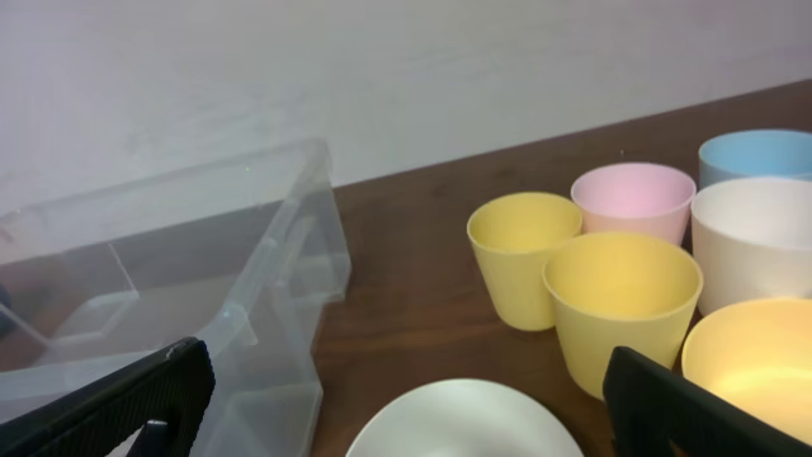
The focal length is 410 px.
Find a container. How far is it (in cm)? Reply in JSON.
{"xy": [751, 211], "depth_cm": 26.4}
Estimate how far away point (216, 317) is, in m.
0.19
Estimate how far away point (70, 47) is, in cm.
52.6
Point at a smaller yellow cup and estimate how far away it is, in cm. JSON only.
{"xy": [523, 222], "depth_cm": 31.8}
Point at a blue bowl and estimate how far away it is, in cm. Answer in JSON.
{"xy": [751, 152], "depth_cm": 31.1}
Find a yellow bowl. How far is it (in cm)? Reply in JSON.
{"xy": [749, 344], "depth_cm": 23.1}
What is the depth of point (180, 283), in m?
0.47
